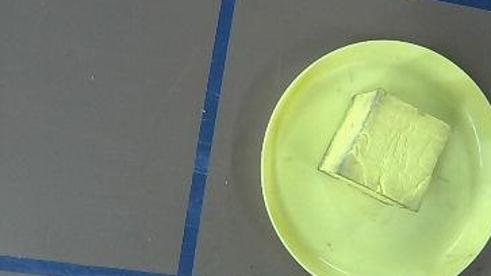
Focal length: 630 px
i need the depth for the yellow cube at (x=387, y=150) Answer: 40.1 centimeters or so.
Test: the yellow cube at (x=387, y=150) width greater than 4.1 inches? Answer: No.
